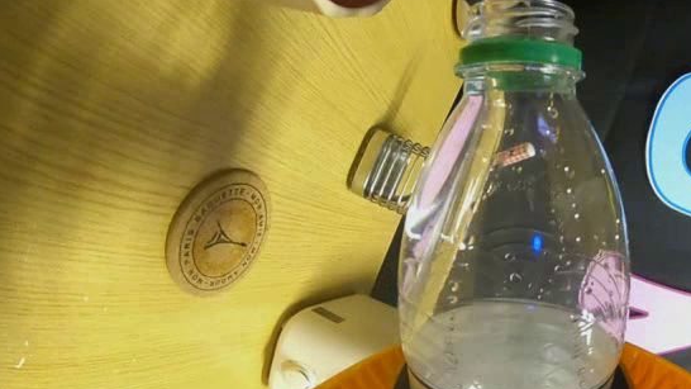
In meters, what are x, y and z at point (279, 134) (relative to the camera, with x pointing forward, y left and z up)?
(0.299, 0.050, 0.047)

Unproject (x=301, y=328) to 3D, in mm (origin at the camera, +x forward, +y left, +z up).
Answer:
(387, 52, -145)

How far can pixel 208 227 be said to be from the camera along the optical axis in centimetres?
26.4

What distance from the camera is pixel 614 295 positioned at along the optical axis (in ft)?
0.27

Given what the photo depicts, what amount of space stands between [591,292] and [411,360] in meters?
0.05

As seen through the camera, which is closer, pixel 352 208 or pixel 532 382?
pixel 532 382

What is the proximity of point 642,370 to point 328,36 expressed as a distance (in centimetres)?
30.8

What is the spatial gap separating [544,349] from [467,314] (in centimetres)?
2.0

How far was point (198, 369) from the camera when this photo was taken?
0.971 ft

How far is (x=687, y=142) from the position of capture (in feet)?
1.72

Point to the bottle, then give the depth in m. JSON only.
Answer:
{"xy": [513, 265], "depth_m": 0.083}

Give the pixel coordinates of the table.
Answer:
[74,113]

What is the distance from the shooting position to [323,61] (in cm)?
30.9

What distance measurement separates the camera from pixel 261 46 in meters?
0.25

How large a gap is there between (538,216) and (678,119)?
0.71 m

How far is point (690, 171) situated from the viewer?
20.46 inches

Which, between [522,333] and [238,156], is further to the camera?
[238,156]

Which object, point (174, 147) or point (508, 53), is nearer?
point (508, 53)

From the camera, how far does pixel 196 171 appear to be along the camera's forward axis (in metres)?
0.24
